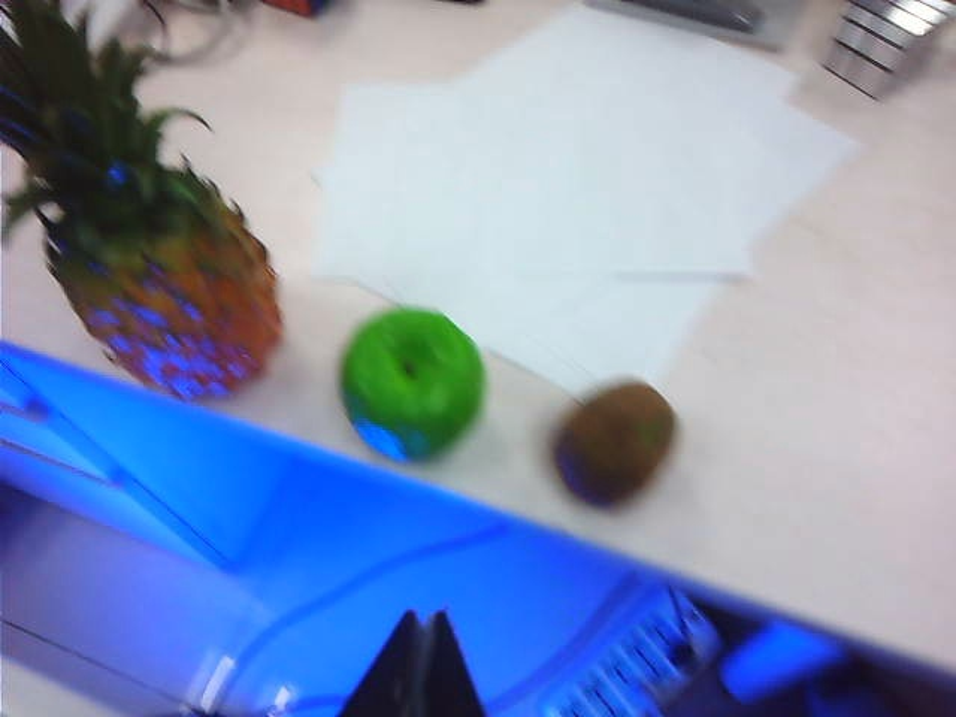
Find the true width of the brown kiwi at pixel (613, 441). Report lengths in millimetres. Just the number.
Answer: 68
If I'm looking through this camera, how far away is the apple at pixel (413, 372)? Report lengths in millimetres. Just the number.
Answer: 352
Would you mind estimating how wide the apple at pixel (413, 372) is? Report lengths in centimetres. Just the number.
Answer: 7.6
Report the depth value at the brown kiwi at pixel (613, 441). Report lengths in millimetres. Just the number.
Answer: 345
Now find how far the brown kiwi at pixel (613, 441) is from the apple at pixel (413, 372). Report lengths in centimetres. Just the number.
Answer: 10.8
